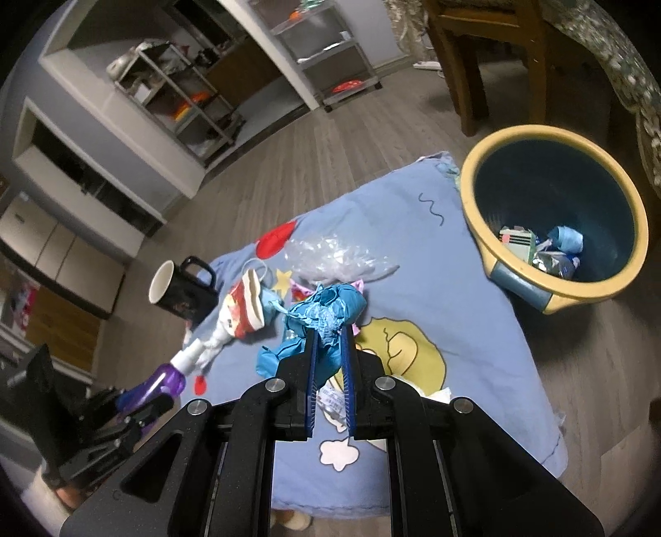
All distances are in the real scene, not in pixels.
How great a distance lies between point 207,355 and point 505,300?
403 millimetres

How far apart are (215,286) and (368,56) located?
145.3 centimetres

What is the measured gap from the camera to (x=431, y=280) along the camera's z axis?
0.831 feet

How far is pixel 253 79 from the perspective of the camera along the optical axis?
2339mm

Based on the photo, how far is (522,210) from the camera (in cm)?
33.0

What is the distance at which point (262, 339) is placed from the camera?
0.34 m

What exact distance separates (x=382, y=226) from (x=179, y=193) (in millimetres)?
1917

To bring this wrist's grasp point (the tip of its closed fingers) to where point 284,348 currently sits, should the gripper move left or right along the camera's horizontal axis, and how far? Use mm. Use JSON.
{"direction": "left", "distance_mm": 27}

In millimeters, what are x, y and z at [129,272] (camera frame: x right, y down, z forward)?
(-2052, -4, 1982)

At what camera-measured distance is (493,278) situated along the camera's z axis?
207 mm

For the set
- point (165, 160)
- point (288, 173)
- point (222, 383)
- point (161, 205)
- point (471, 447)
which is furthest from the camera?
point (161, 205)

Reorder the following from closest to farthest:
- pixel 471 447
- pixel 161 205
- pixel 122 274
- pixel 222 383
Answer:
pixel 471 447, pixel 222 383, pixel 161 205, pixel 122 274

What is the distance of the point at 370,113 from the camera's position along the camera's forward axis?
3.161 ft

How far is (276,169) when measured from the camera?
3.636 feet

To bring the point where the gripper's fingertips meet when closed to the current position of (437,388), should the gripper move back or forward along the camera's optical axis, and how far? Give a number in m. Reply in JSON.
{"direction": "forward", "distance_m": 0.074}

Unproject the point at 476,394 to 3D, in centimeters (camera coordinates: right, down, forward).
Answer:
(12.8, 10.7, 17.8)

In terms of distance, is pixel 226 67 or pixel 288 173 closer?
pixel 288 173

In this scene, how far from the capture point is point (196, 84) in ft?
5.50

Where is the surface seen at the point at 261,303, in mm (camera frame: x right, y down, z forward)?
(-94, 42, 331)

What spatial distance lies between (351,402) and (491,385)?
6.92 inches

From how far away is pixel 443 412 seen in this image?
69 mm

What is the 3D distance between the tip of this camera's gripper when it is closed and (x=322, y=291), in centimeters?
2.8

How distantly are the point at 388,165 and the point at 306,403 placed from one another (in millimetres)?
785

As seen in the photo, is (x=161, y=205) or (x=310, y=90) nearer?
(x=310, y=90)

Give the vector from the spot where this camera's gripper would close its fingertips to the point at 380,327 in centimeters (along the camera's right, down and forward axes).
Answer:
(5.1, 2.2, 13.5)

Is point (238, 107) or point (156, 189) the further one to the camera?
point (238, 107)

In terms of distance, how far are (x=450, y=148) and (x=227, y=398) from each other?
821mm
